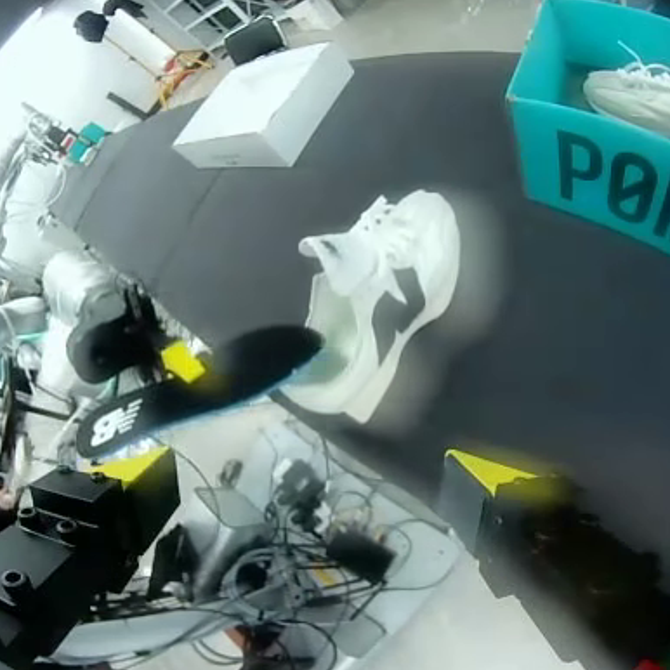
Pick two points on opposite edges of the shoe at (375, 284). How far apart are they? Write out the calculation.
True size ≈ 25.2 cm
Edges: (361, 422), (385, 198)
Apparent size = √((385 - 361)² + (422 - 198)²) = 225 px
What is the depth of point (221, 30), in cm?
389.8
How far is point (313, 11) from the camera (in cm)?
229.5
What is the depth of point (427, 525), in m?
0.888
